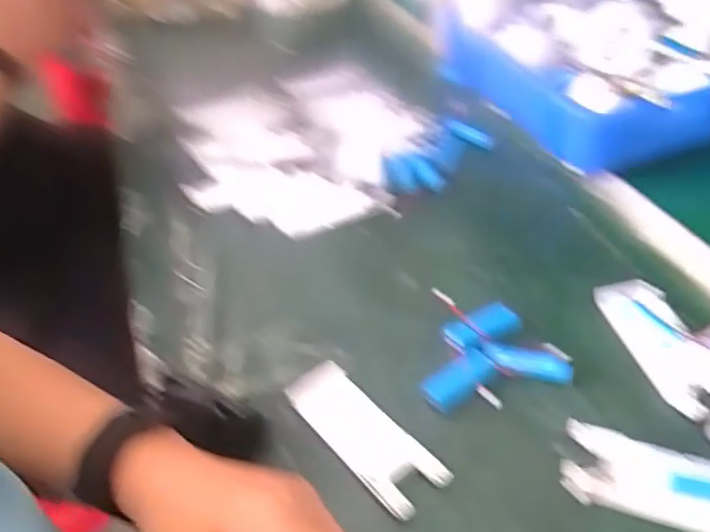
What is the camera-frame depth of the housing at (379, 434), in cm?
36.2
